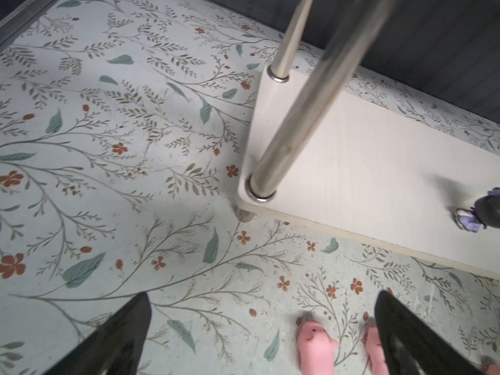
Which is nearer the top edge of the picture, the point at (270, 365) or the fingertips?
the fingertips

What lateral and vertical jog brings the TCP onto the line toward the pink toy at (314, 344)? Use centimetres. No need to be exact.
5 centimetres to the right / 13 centimetres down

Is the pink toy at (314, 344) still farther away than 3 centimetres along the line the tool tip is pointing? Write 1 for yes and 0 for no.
1

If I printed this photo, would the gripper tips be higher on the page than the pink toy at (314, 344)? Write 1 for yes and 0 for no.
1

